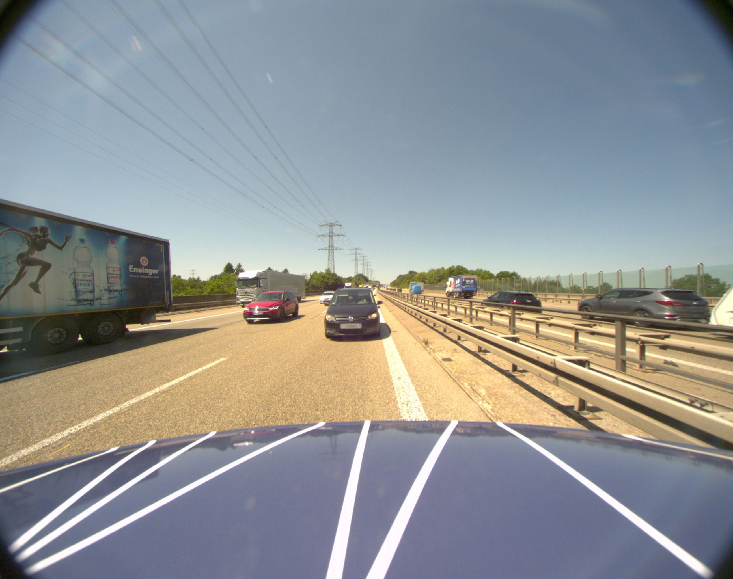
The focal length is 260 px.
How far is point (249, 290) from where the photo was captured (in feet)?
87.3

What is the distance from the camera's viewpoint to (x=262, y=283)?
27113mm

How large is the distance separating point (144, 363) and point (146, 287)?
16.5ft

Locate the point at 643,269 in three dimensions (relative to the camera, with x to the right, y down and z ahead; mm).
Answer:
(24575, -2013, 22924)

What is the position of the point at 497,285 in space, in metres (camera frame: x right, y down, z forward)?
(24.65, -1.20, 48.84)

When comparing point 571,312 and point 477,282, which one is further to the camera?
point 477,282

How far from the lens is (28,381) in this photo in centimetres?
526

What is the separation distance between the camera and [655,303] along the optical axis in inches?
404

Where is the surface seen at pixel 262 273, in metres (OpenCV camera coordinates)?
(-11.37, -2.01, 27.73)

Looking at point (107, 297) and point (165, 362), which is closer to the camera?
point (165, 362)

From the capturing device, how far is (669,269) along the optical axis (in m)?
20.8

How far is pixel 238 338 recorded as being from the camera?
948 cm

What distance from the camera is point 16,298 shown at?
6251 mm

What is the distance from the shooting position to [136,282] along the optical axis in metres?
9.49

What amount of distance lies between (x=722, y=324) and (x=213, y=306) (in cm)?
3375

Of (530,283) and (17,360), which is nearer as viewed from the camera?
(17,360)

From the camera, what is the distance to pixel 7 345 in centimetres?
703

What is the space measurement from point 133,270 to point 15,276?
10.3ft

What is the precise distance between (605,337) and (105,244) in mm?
13991

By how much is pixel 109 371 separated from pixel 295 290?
1250 inches

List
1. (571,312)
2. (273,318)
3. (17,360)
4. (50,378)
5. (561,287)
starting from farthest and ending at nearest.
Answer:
(561,287), (273,318), (571,312), (17,360), (50,378)

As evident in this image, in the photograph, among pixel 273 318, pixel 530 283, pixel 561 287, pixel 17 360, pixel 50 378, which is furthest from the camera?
pixel 530 283

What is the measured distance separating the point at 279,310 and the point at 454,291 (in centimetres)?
3956
